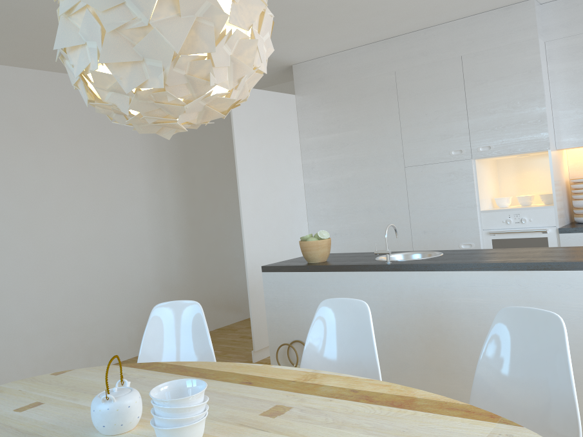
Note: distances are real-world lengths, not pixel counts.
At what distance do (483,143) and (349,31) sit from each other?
4.69ft

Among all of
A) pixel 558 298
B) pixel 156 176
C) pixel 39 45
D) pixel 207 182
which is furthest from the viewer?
pixel 207 182

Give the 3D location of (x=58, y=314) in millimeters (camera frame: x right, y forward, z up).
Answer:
(-2013, 4975, -823)

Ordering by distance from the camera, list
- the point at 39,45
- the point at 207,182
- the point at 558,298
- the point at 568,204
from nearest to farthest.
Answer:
the point at 558,298 < the point at 39,45 < the point at 568,204 < the point at 207,182

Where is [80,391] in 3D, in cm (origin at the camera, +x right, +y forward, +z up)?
(-78, 214, -64)

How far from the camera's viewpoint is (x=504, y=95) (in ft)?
14.6

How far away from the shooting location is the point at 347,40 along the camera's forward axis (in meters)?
4.92

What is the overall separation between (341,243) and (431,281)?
2455mm

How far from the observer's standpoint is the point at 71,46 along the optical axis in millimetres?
1512

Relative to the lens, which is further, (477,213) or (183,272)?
(183,272)

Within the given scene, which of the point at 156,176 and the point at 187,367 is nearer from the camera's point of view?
the point at 187,367

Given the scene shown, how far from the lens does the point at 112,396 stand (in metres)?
1.66

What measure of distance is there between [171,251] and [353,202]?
2028mm

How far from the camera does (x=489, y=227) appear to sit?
4.63 metres

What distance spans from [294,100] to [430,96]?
4.64ft

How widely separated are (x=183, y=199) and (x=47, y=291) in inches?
70.0

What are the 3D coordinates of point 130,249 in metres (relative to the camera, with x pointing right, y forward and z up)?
(-1.57, 5.60, -0.30)

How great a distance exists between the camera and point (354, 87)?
5231 millimetres

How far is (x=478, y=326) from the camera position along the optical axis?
2.90 metres

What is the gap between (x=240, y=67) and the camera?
1561 mm

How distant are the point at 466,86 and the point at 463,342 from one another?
96.4 inches

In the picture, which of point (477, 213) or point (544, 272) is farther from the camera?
point (477, 213)

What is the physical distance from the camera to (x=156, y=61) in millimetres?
1428
